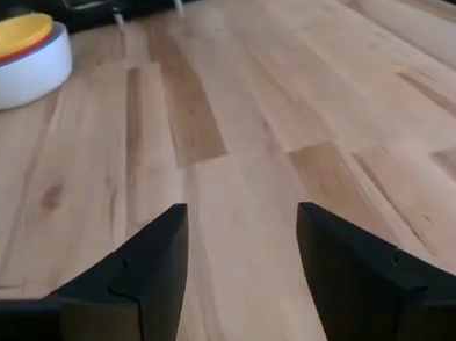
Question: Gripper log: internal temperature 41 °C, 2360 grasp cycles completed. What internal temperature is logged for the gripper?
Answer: The gripper's logged internal temperature is 41 °C.

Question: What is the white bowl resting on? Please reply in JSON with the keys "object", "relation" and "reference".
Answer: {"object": "white bowl", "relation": "on", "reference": "wooden surface"}

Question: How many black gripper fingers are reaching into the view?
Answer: There are two black gripper fingers.

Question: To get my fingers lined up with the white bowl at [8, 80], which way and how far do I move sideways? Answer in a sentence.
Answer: In the left-right direction, the white bowl at [8, 80] is displaced from the claw by 25.5 centimetres left.

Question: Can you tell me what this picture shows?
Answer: A pair of black gripper fingers reaches over a pale wooden surface, with a small stack of white, red and yellow bowls at the upper left and something black along the top edge.

